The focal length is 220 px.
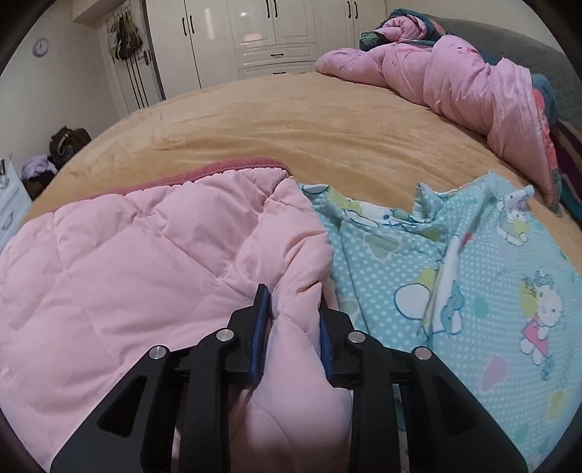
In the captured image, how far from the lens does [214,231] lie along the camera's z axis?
0.134 meters

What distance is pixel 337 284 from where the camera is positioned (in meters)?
0.154

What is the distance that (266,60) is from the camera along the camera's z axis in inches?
65.91

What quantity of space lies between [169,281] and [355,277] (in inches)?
4.89

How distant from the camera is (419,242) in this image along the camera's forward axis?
6.57 inches

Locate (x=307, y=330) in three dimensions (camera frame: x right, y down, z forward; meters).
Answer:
(0.007, 0.038, 0.087)

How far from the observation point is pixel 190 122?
504 millimetres

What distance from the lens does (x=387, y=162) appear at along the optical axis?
278 millimetres

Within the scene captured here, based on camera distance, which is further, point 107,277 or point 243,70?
point 243,70

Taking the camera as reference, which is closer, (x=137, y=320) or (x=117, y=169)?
(x=137, y=320)

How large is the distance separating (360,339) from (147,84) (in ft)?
10.074

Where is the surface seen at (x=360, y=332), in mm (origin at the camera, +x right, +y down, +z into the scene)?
(27, 35, 76)

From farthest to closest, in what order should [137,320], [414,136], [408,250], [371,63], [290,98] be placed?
[371,63] > [290,98] > [414,136] > [408,250] > [137,320]

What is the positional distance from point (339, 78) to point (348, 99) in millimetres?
576

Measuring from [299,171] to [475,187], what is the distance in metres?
0.224

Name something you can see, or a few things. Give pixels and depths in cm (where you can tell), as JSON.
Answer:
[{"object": "bunched pink comforter", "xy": [455, 76]}, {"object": "grey headboard", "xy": [517, 47]}, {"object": "tan blanket", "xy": [291, 127], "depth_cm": 38.1}, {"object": "pink quilted garment", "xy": [146, 247], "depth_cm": 12.4}]

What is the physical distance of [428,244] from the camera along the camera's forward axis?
0.164 m

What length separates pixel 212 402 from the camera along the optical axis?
45mm
